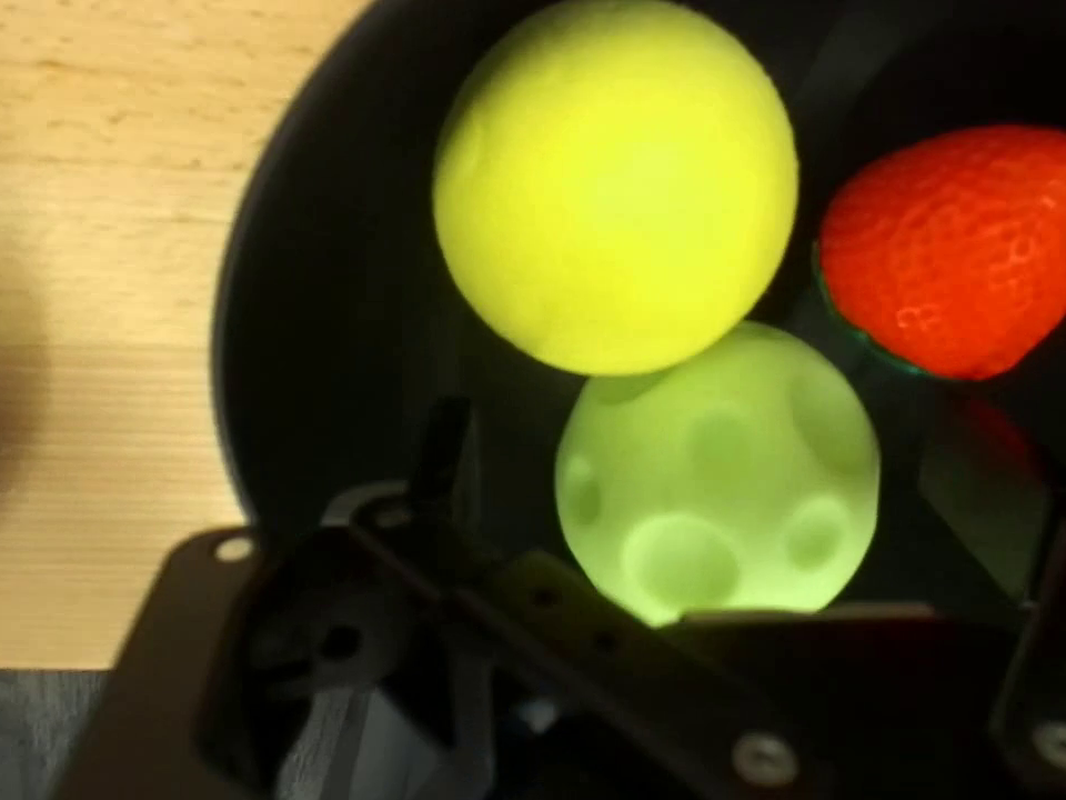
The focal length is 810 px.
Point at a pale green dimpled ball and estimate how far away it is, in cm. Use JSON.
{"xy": [725, 433], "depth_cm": 14.2}
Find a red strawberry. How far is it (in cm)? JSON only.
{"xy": [962, 251], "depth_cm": 13.4}
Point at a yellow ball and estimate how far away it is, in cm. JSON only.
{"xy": [613, 190], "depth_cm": 11.5}
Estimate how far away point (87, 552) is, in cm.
24.0
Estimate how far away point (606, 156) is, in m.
0.114
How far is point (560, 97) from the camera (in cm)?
11.5
